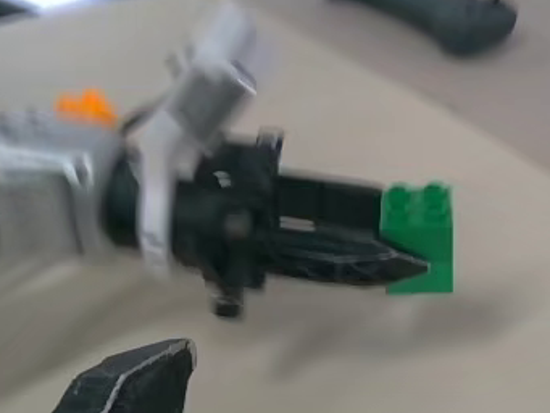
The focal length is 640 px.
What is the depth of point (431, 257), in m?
0.288
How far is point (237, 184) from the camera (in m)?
0.268
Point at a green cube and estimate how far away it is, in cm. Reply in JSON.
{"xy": [420, 236], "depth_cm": 28.2}
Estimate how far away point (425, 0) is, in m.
0.584
